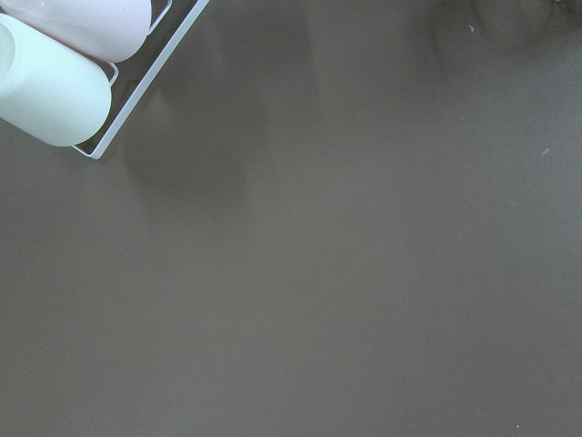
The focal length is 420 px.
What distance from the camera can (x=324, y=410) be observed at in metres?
0.39

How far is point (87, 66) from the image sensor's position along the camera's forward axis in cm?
32.1

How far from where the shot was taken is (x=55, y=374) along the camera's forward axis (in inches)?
15.99

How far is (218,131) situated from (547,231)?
0.32 metres

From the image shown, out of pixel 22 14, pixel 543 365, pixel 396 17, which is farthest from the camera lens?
pixel 396 17

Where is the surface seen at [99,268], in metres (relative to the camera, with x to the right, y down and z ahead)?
(-0.186, 0.046, 0.410)

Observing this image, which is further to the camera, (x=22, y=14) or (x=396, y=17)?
(x=396, y=17)

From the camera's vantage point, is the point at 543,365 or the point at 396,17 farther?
the point at 396,17

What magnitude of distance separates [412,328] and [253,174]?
207 mm

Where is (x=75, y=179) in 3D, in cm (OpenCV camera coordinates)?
(-21.3, -4.1, 41.8)

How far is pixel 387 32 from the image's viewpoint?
0.41 m

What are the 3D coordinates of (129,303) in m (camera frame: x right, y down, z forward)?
(-0.155, 0.079, 0.406)

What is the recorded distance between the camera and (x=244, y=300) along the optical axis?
1.312 ft

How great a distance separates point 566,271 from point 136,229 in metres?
0.40

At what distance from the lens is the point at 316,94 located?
0.41 metres

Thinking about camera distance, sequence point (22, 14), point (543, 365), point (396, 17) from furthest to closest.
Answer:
point (396, 17) > point (543, 365) > point (22, 14)

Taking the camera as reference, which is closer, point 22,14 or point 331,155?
point 22,14

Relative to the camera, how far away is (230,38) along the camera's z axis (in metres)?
0.42

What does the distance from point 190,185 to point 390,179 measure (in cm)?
19.2

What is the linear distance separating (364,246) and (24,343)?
1.123ft

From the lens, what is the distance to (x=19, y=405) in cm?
40.6

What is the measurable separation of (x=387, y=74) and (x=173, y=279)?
0.932ft

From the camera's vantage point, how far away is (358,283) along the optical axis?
394 mm
